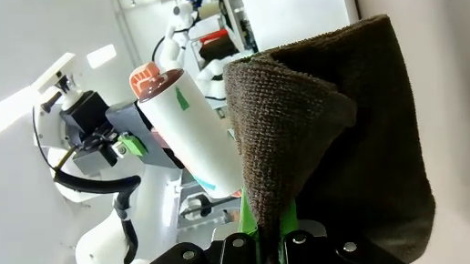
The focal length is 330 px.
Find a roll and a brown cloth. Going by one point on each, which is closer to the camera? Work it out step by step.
Roll: pixel (174, 105), depth ≈ 23.9 cm
Brown cloth: pixel (321, 105), depth ≈ 12.1 cm
Compare the depths: 12.1 < 23.9
Closer: brown cloth
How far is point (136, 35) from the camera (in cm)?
526.1
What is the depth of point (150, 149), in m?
0.337
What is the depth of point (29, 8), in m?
2.630
